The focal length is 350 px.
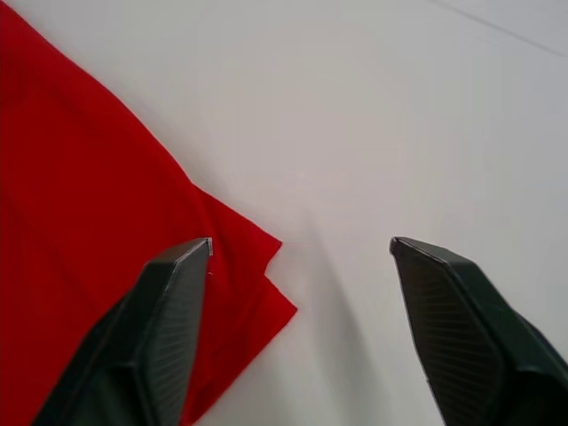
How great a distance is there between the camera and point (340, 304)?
0.141m

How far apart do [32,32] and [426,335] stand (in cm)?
25.8

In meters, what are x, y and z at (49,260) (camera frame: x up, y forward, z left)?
(-0.020, 0.139, 0.096)

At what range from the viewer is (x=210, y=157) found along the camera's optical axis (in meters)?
0.175

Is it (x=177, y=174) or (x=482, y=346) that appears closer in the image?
(x=482, y=346)

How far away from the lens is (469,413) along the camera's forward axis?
0.207 feet

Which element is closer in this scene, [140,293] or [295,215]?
[140,293]

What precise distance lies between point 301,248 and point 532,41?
0.217 metres

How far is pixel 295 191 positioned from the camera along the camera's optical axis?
0.166m

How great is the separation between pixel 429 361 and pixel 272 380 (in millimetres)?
68

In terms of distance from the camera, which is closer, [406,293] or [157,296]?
[157,296]

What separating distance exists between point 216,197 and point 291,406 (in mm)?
93

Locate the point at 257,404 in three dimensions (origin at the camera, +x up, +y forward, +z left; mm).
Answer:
(-70, 124, 10)

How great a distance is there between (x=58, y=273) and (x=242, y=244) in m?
0.074

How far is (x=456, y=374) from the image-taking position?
0.067 meters

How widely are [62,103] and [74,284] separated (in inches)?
3.95

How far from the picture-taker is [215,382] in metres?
0.126

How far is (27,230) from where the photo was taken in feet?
0.477

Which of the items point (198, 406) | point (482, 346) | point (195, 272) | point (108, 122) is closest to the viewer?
point (482, 346)

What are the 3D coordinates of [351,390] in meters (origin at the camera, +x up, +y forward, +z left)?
(-0.065, 0.125, -0.024)

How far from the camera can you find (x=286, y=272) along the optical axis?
14.8cm

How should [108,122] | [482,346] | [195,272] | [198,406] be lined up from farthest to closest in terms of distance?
[108,122] > [198,406] > [195,272] > [482,346]

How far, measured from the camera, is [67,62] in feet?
0.636
